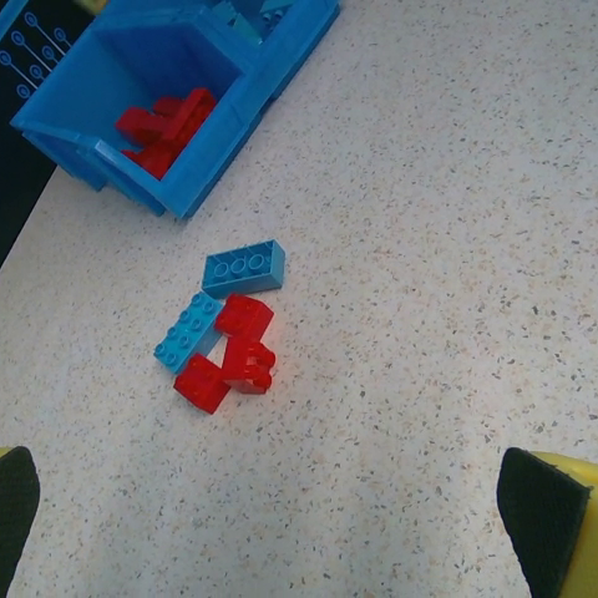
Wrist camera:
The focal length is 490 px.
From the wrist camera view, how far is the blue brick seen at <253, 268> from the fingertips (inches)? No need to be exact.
Approx. 11 in.
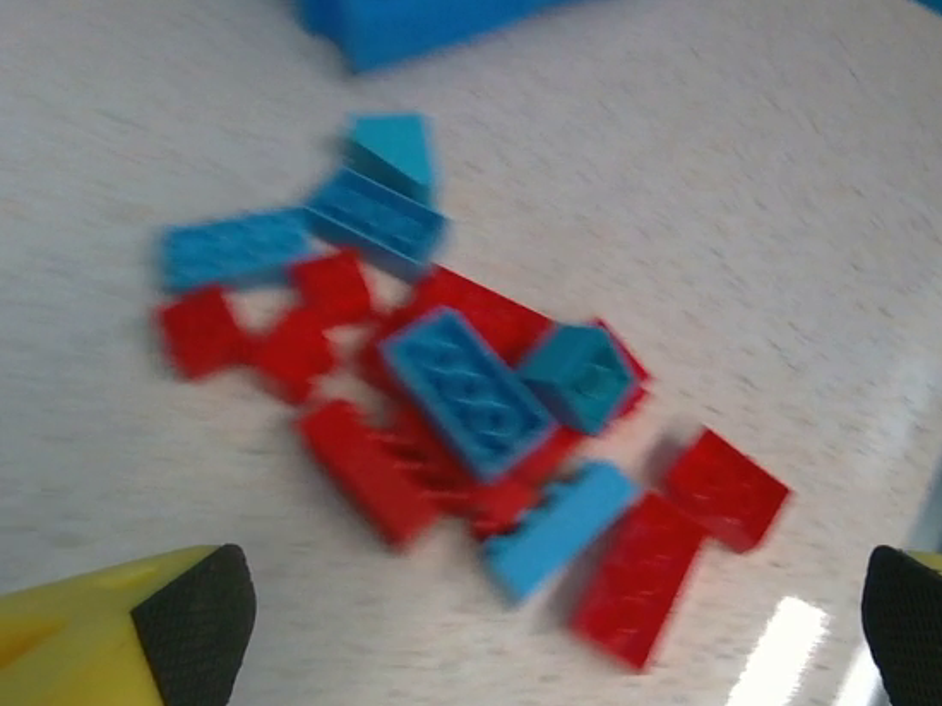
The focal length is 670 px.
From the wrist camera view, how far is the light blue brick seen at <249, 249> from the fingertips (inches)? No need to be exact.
Approx. 10 in.
